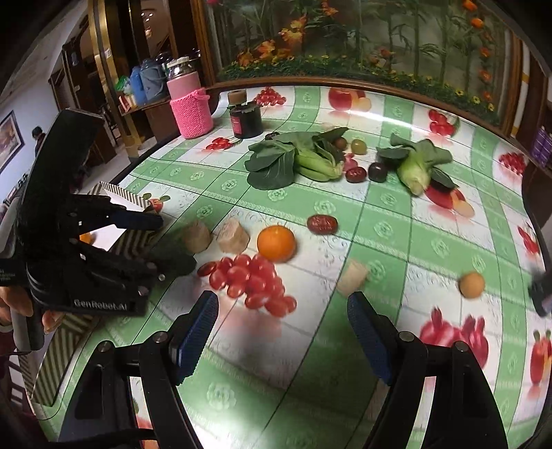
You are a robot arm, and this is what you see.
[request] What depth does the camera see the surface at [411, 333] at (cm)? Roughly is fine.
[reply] 7cm
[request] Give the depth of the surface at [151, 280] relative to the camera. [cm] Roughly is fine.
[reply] 12cm
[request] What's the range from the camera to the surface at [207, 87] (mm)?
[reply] 1068mm
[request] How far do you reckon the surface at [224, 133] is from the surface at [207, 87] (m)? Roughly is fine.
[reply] 1.08m
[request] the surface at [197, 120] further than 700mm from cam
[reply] no
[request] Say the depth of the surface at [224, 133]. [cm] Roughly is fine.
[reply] 39cm
